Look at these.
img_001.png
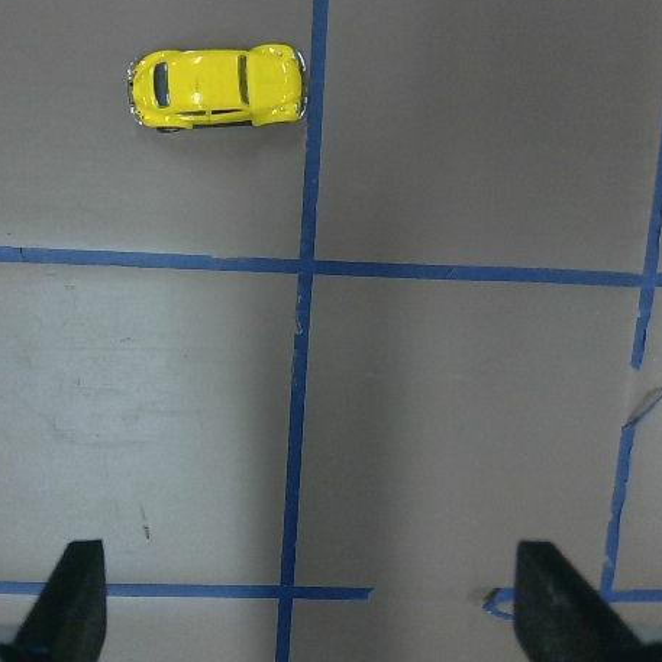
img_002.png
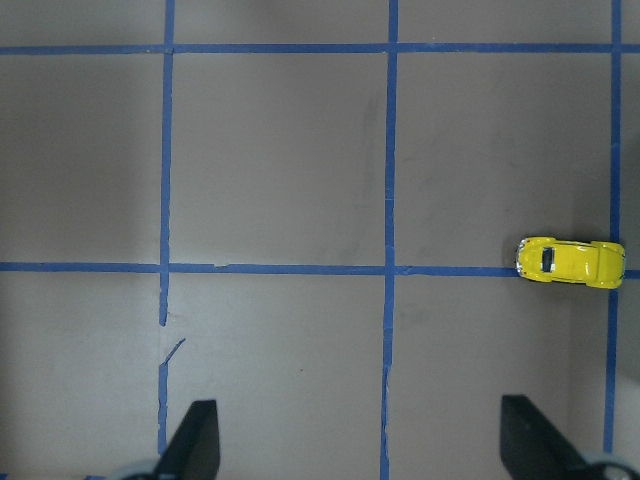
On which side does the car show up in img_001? left
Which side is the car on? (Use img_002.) right
